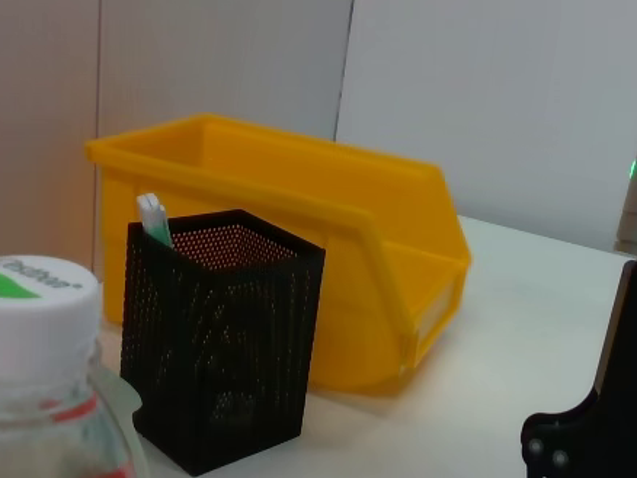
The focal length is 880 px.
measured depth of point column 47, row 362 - 20 cm
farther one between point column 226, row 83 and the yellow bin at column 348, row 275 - point column 226, row 83
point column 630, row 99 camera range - 86 cm
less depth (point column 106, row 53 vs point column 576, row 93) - point column 106, row 53
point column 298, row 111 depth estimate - 88 cm
